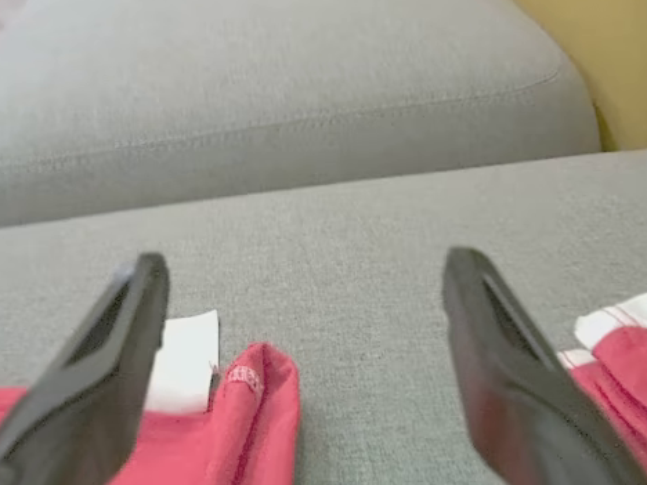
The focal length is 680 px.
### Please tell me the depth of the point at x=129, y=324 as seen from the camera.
roughly 91 millimetres

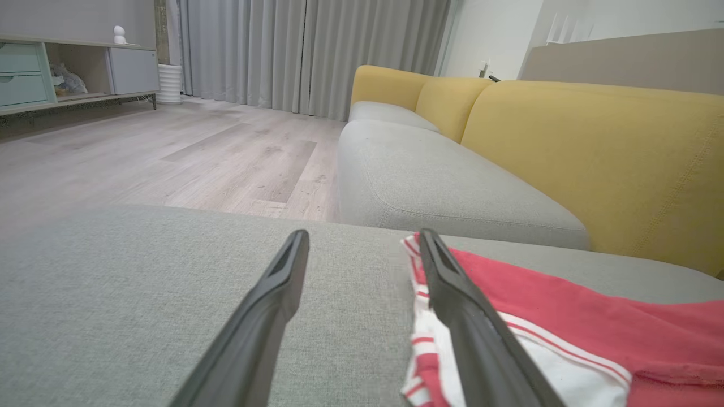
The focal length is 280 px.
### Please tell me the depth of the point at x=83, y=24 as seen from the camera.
roughly 1863 millimetres

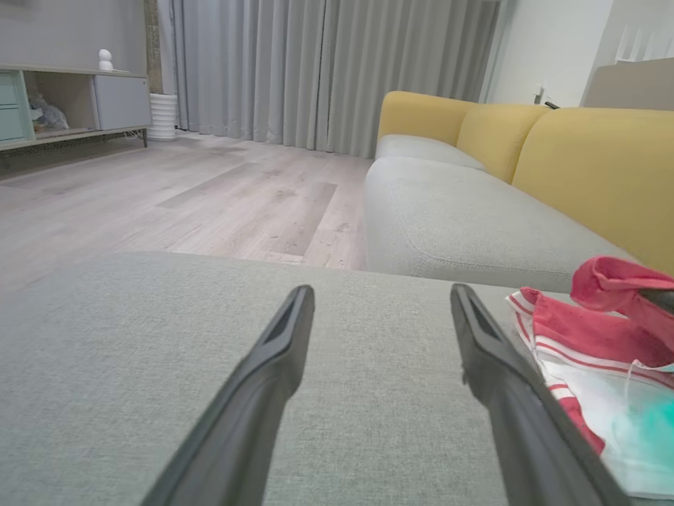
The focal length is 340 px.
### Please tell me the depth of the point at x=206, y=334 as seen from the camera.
roughly 284 millimetres

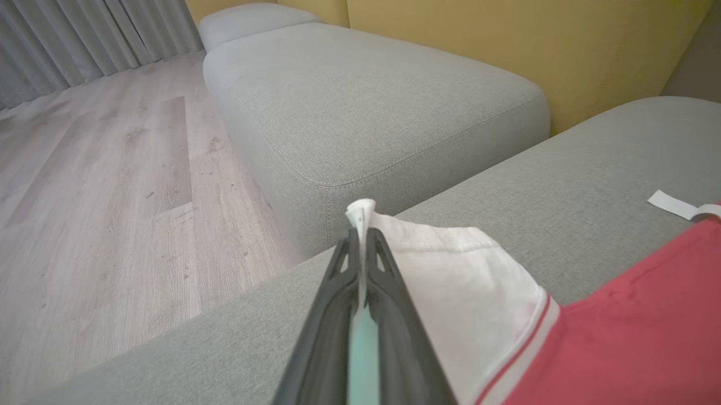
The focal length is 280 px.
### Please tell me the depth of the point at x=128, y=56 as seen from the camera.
roughly 2407 millimetres

